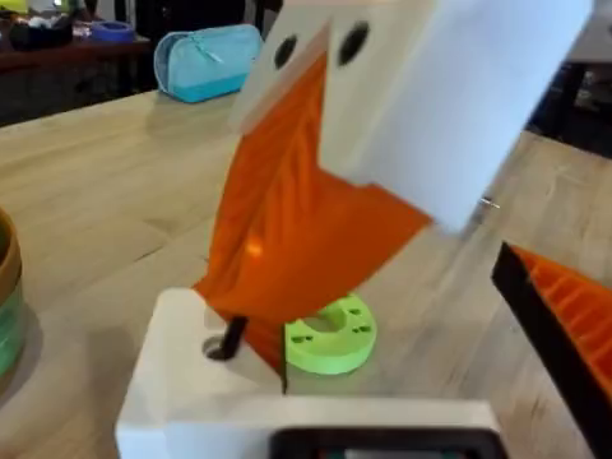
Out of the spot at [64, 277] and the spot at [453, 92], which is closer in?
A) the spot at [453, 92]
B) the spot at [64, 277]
A

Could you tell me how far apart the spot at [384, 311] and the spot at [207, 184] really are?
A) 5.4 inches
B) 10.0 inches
B

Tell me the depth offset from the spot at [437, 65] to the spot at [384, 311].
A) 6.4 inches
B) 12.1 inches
B

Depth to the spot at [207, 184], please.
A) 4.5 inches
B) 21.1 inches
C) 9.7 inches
B

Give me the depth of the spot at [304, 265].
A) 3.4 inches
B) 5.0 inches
B

